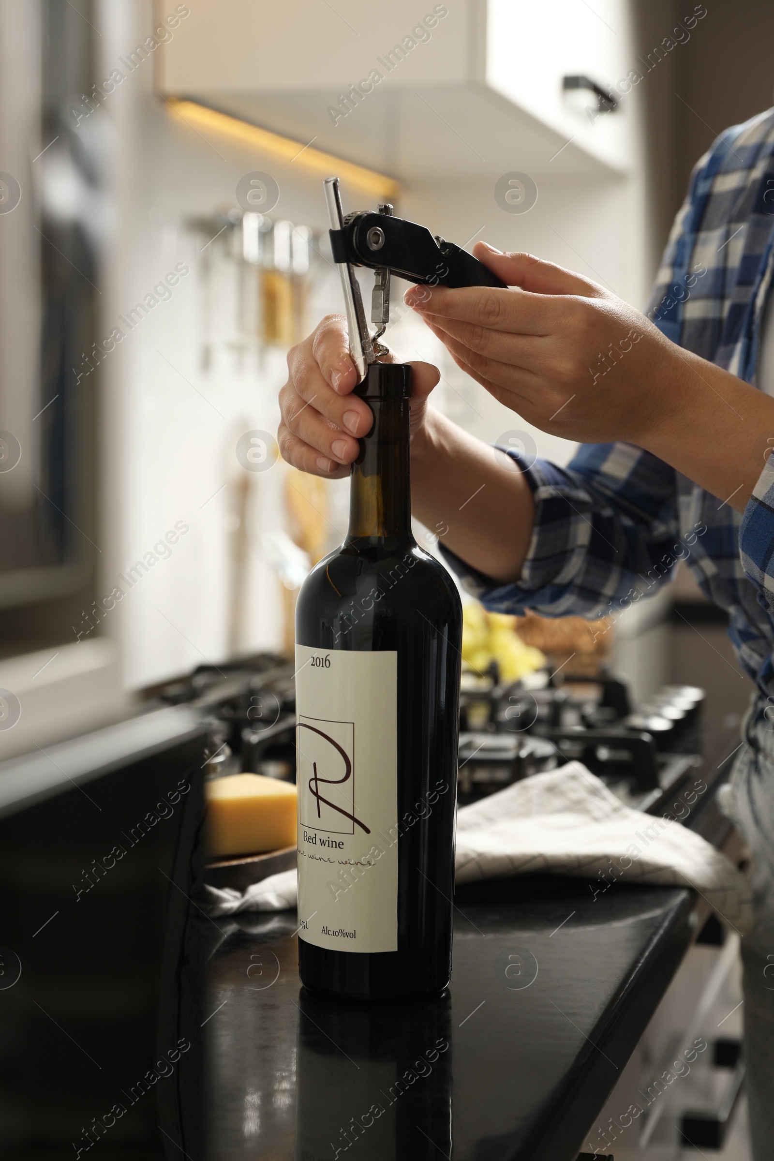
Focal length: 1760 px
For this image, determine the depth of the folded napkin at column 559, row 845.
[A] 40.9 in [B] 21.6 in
A

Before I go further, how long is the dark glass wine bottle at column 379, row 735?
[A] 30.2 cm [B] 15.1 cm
A

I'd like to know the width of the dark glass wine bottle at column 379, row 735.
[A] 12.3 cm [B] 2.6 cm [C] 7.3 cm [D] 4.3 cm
C

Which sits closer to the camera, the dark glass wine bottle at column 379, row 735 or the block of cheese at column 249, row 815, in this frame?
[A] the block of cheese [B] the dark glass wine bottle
B

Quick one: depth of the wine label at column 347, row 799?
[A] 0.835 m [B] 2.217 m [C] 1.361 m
A

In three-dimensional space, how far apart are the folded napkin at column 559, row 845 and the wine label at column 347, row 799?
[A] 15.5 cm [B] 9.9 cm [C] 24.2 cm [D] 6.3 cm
C

